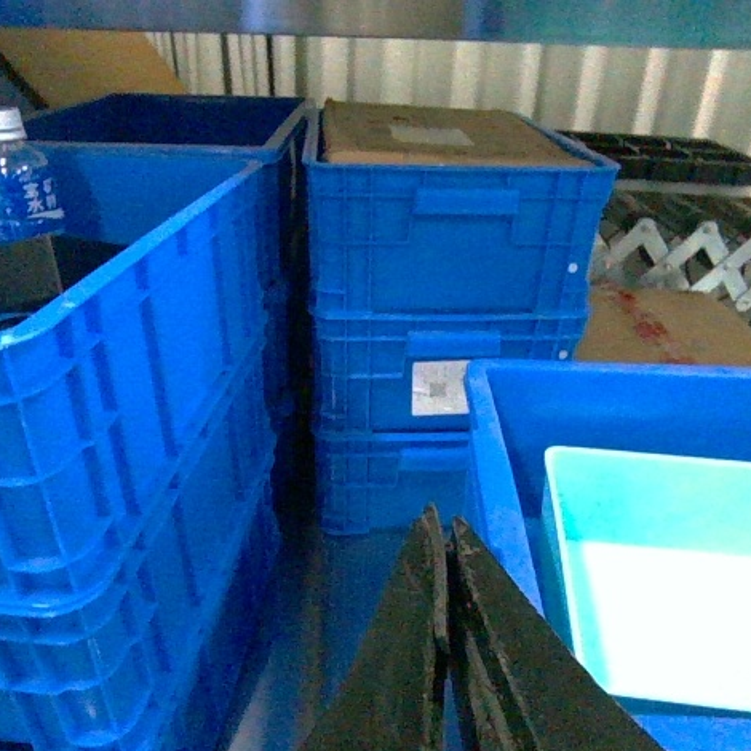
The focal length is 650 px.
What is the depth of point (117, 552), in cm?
37.8
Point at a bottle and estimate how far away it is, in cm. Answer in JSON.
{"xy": [19, 178], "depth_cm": 57.2}
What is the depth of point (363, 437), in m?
0.775
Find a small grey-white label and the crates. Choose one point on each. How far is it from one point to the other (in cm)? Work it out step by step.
Small grey-white label: at (441, 385), depth ≈ 75.1 cm
Crates: at (446, 240), depth ≈ 66.5 cm
Gap in the image plane ≈ 14.7 cm
Depth gap = 75.1 - 66.5 = 8.6 cm
Straight-line distance = sqrt(gap in the image plane^2 + depth gap^2) = sqrt(14.7^2 + 8.6^2) = 17.0 cm
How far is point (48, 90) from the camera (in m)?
1.030
